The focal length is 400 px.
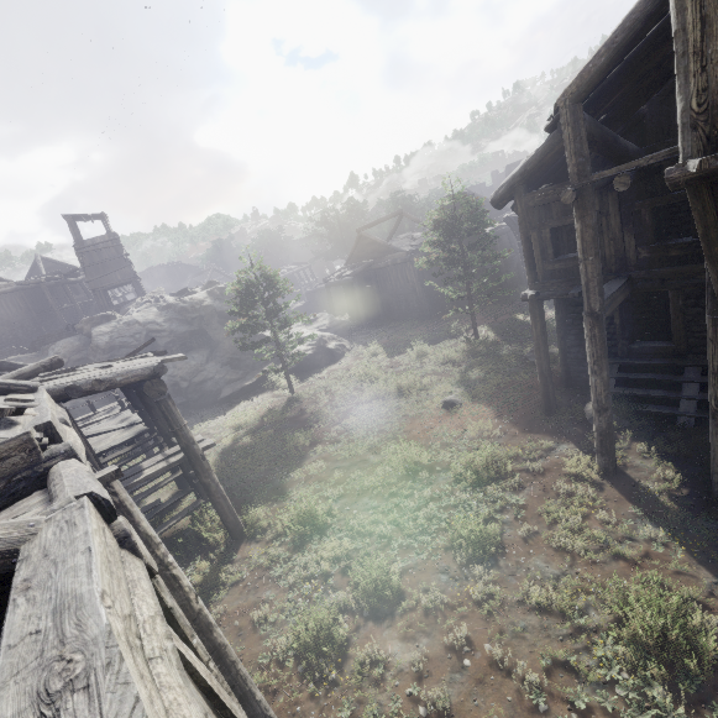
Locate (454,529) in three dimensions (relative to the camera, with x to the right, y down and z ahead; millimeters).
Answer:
(2348, 4202, 9924)

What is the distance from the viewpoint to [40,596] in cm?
191

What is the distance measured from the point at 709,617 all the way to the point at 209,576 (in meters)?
10.2

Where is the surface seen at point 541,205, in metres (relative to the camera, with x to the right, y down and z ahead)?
(5.23, -4.41, 11.30)

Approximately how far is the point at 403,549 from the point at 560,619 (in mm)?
3574

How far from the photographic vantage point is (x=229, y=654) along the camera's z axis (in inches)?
239

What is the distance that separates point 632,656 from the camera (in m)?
6.32

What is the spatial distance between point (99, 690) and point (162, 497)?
15750 mm

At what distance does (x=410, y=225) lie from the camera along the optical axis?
171 ft

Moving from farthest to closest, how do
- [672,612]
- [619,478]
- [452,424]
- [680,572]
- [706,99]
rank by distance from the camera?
[452,424] > [619,478] > [680,572] > [672,612] > [706,99]

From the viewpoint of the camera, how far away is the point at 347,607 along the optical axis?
849 centimetres

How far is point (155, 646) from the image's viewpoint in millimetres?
1967

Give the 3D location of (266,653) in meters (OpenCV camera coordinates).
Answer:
(-1.83, 5.79, 7.93)

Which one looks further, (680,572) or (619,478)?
(619,478)

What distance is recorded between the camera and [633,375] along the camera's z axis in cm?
1300

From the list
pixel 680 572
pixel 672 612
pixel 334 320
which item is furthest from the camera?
pixel 334 320

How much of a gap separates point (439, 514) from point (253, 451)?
351 inches

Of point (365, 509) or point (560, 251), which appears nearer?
point (365, 509)

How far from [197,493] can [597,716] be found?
11.4 meters

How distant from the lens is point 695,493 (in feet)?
30.0

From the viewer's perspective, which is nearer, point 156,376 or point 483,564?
point 483,564

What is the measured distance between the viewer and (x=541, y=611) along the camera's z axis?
7.37 m

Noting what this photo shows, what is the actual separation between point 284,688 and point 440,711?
2.76 m
